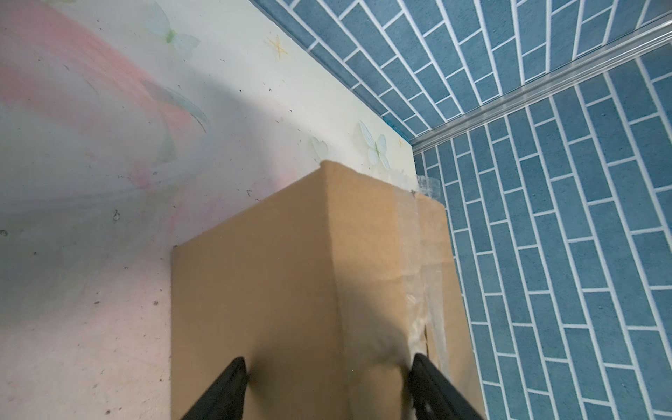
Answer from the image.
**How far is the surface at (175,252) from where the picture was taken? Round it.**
18 cm

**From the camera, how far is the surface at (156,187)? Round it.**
19 cm

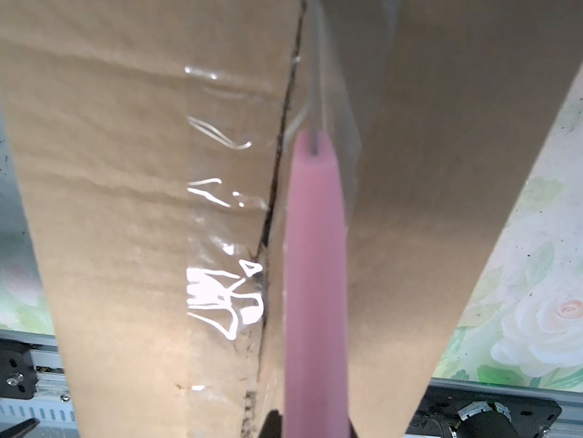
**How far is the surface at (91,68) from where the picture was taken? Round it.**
7 cm

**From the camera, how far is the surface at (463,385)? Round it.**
33 cm

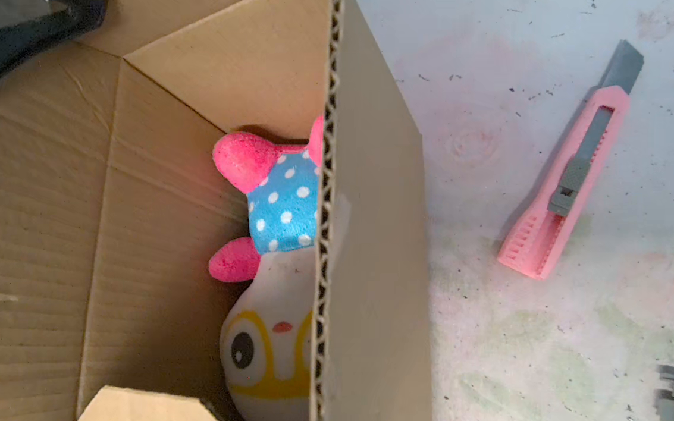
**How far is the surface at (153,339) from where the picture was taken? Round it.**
22 cm

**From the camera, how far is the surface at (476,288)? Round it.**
30 cm

